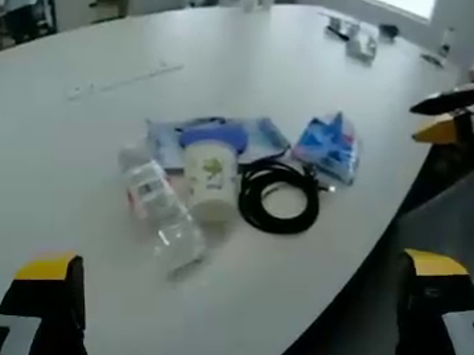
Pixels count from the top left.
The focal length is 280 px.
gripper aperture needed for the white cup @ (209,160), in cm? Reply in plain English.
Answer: The breadth of the white cup @ (209,160) is about 5.7 cm.
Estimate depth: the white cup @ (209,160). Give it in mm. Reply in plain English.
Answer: From the viewpoint of this photo, the white cup @ (209,160) is 325 mm away.
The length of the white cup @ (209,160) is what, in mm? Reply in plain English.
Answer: At its longest, the white cup @ (209,160) measures roughly 98 mm.
